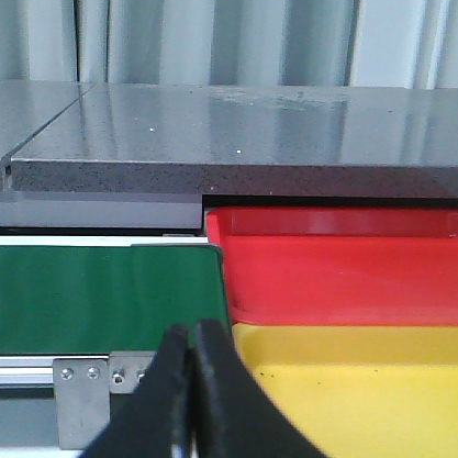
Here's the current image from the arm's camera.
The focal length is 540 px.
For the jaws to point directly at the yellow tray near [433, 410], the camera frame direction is down.
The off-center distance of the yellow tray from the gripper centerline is 16.4 centimetres right.
